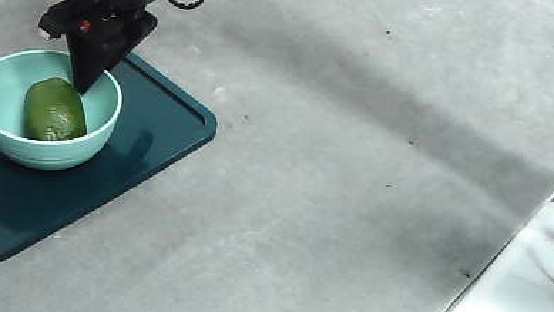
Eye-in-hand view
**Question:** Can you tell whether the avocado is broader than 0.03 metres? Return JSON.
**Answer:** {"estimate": true}

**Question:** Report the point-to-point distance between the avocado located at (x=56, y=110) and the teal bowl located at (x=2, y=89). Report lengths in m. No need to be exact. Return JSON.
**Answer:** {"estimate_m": 0.06}

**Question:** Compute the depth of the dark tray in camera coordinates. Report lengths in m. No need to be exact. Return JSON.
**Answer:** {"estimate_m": 0.53}

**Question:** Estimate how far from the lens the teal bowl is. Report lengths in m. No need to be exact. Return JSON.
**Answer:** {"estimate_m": 0.55}

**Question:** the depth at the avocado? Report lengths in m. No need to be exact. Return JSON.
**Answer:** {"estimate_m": 0.53}

